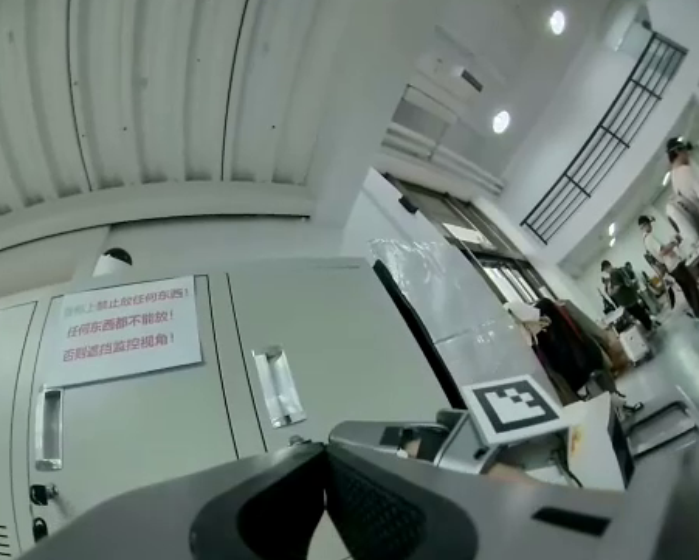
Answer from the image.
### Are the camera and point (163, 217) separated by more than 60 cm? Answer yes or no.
Yes.

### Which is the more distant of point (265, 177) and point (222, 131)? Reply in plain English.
Point (265, 177) sits farther back.

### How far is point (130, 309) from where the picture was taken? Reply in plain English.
24.7 cm from the camera.

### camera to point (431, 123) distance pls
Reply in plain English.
Around 401.4 cm.

